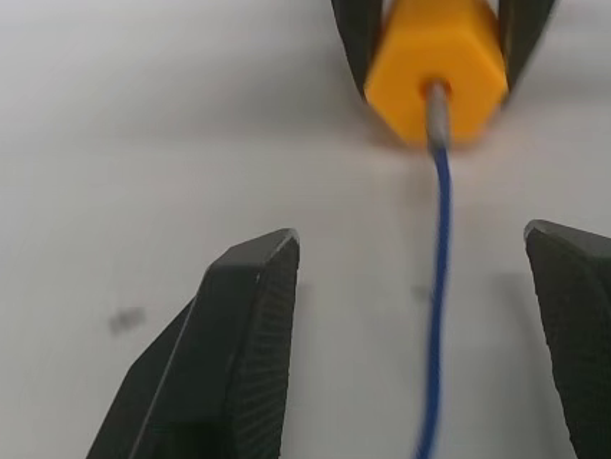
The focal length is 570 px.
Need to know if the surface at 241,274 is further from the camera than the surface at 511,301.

No.

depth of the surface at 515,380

0.095 m.

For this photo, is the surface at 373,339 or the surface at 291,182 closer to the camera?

The surface at 373,339.

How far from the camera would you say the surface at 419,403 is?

0.098 m.

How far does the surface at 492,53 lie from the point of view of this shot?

0.117 m.

